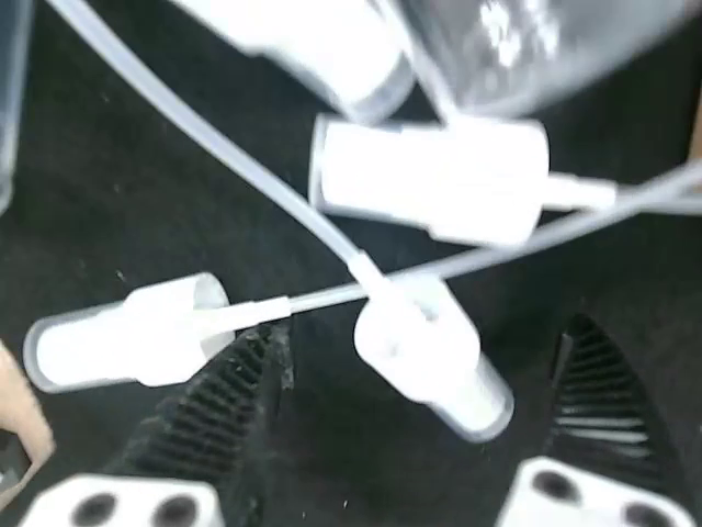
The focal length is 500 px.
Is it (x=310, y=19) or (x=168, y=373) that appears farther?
(x=168, y=373)

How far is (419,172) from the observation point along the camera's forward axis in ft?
0.340

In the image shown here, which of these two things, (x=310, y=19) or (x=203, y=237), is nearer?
(x=310, y=19)

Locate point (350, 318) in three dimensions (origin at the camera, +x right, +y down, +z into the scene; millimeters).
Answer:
(2, 16, 132)

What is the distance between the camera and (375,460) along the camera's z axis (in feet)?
0.505

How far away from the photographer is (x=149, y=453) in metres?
0.085

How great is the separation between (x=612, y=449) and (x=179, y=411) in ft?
0.252

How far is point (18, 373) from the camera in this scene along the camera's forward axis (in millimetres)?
147

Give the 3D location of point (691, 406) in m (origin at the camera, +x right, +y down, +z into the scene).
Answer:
(0.104, 0.044, 0.149)

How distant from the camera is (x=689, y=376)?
14.3cm

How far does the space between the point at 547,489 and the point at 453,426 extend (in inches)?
2.92

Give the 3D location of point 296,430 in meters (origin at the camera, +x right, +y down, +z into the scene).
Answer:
(-0.014, 0.051, 0.149)

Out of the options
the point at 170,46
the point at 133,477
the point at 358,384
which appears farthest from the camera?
the point at 358,384

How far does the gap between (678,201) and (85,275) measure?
148mm

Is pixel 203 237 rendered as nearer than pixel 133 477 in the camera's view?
No

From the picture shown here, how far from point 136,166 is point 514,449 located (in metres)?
0.135

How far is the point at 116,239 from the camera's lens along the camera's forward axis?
12.5cm

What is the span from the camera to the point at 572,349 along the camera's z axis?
10.9cm

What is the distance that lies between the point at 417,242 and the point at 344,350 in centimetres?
3.7

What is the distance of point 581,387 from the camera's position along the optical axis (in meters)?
0.098

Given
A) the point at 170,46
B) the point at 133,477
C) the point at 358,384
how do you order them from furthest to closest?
the point at 358,384 → the point at 170,46 → the point at 133,477

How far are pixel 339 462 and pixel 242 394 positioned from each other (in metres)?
0.067

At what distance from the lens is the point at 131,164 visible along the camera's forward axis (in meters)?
0.117
